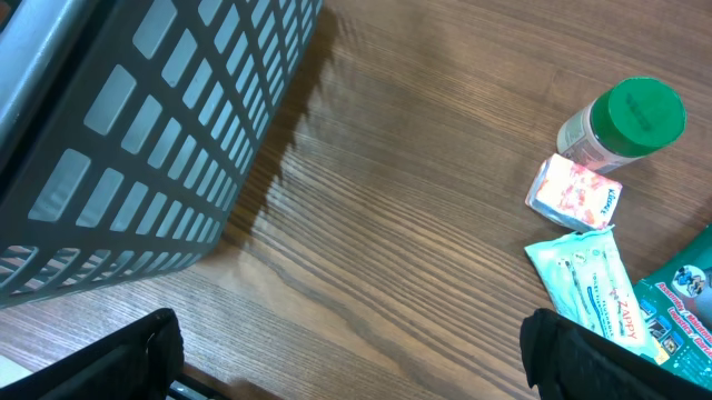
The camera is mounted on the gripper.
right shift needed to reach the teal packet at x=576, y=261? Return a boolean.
true
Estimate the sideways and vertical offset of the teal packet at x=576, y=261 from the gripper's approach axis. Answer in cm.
right: 20.2 cm and down: 12.2 cm
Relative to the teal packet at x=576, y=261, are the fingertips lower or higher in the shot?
lower
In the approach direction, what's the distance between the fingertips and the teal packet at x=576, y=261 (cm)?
~20.0 cm
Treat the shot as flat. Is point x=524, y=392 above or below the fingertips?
below
